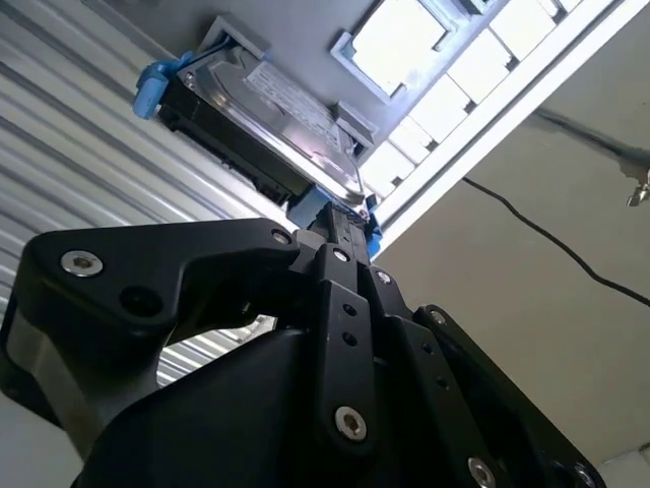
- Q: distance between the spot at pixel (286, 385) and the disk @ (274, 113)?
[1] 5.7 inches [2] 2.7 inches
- [1] 5.7 inches
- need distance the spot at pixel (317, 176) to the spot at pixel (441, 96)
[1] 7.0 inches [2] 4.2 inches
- [1] 7.0 inches
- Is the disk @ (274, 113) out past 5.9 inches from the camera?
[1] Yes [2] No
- [1] Yes
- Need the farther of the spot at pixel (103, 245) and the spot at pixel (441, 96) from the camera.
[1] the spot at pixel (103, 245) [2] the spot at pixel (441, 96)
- [2] the spot at pixel (441, 96)
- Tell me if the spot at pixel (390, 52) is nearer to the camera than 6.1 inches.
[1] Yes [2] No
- [2] No
